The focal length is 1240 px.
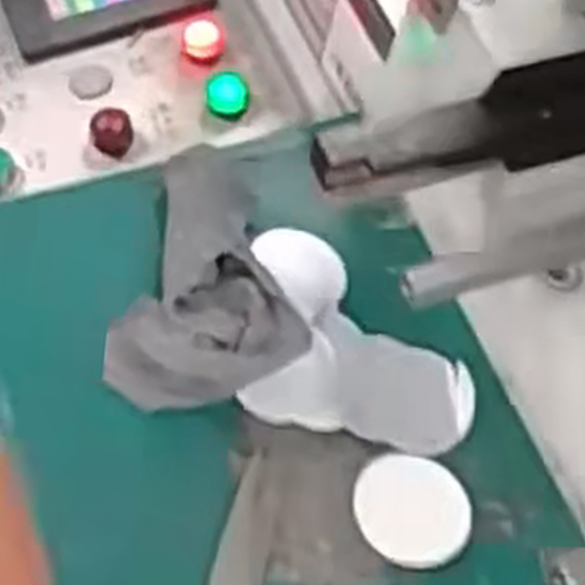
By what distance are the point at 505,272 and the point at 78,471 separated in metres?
0.319

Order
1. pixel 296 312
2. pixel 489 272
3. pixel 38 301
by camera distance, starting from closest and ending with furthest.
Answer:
pixel 489 272, pixel 296 312, pixel 38 301

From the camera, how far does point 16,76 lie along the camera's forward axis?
2.747ft

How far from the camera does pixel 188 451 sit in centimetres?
80.3

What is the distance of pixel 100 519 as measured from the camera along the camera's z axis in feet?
2.653

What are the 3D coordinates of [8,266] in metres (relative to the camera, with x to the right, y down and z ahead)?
(-0.179, -0.016, 0.776)

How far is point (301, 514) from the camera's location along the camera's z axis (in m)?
0.684

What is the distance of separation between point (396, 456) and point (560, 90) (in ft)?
0.708

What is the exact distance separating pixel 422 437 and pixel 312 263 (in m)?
0.122

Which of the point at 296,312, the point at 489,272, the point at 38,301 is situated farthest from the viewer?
the point at 38,301

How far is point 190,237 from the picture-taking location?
0.722 meters

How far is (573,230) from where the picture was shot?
2.207 ft

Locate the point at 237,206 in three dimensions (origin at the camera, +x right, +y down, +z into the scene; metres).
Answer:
(-0.033, -0.052, 0.746)

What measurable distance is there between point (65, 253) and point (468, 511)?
286 millimetres

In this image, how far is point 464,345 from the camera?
0.732m

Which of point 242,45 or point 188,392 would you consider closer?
point 188,392

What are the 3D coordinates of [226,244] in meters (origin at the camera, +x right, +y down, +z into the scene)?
(-0.038, -0.028, 0.726)

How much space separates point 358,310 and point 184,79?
21.4cm

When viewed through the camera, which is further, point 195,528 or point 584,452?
point 195,528

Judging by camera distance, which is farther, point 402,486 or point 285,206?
point 285,206

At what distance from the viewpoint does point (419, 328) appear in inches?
29.18

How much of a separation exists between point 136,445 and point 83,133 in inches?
8.13

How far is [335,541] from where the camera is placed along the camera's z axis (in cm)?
67.8
